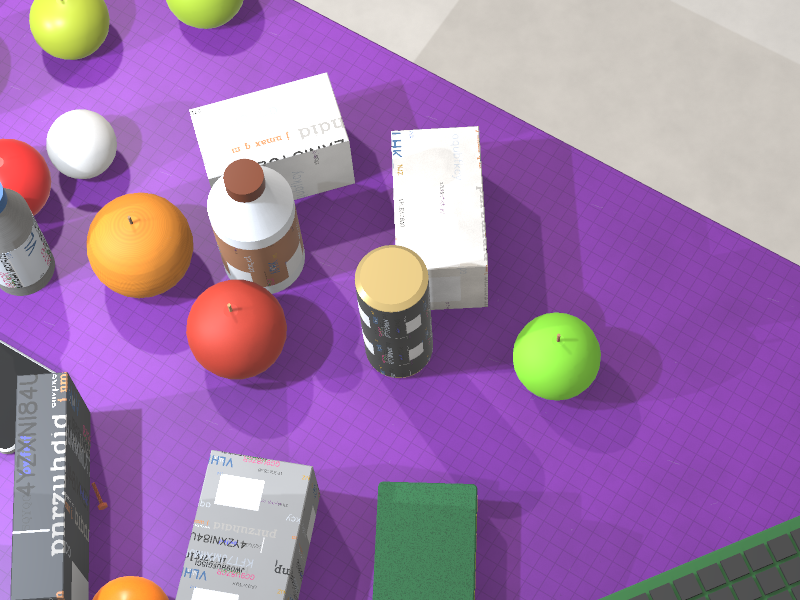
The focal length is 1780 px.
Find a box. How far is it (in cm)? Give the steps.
Position in the image: (443, 211)
Edge pixels: (434, 129), (444, 308)
Apparent size = sqrt((444 - 434)^2 + (308 - 129)^2) = 179 px
Actual size ≈ 14.0 cm
Distance from the camera = focal length * actual size / apparent size = 1780 * 14.0 / 179 = 139.2 cm
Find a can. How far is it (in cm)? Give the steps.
Position in the image: (395, 310)
Edge pixels: (360, 313), (430, 309)
Apparent size = sqrt((430 - 360)^2 + (313 - 309)^2) = 70 px
Actual size ≈ 5.1 cm
Distance from the camera = focal length * actual size / apparent size = 1780 * 5.1 / 70 = 129.7 cm
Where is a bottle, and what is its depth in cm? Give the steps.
Position in the image: (256, 225)
Edge pixels: (215, 236), (297, 216)
Apparent size = sqrt((297 - 215)^2 + (236 - 216)^2) = 84 px
Actual size ≈ 6.4 cm
Distance from the camera = focal length * actual size / apparent size = 1780 * 6.4 / 84 = 135.6 cm
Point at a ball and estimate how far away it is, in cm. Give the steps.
Position in the image: (81, 144)
Edge pixels: (56, 119), (106, 168)
Apparent size = sqrt((106 - 56)^2 + (168 - 119)^2) = 70 px
Actual size ≈ 5.6 cm
Distance from the camera = focal length * actual size / apparent size = 1780 * 5.6 / 70 = 142.4 cm
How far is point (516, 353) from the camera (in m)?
1.342
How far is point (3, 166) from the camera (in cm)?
140.4
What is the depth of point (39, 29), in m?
1.476
